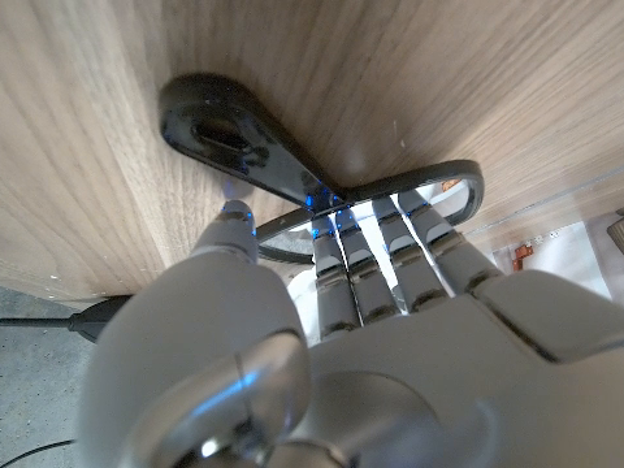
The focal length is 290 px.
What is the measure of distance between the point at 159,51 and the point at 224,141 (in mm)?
25

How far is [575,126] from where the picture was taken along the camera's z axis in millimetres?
146

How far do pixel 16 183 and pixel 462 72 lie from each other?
0.170 meters

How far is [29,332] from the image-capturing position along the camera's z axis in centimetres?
72.9

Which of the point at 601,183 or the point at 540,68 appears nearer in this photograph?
the point at 540,68

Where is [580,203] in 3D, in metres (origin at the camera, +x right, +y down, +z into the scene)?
(0.339, -0.036, 0.329)

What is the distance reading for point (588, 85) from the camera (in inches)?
4.50

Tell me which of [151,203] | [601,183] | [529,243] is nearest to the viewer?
[151,203]

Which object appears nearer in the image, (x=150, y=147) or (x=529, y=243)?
(x=150, y=147)

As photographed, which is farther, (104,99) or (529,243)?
(529,243)

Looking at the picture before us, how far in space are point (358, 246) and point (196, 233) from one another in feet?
0.419

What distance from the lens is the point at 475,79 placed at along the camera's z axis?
0.103 metres

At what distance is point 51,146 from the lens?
107 mm

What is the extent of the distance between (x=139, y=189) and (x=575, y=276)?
0.668 metres

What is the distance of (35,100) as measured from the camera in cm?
8.9

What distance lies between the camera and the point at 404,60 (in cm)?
9.1

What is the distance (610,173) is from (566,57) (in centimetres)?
22.3

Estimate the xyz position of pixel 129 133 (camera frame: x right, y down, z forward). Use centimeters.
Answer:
(-6.1, -3.1, 10.6)

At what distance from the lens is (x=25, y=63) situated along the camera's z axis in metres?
0.079

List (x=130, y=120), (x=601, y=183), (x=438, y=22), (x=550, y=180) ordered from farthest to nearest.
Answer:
(x=601, y=183) → (x=550, y=180) → (x=130, y=120) → (x=438, y=22)

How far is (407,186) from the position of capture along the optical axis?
0.141m

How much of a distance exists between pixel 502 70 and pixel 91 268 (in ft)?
0.921

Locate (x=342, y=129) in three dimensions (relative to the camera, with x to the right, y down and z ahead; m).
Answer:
(0.013, -0.039, 0.119)
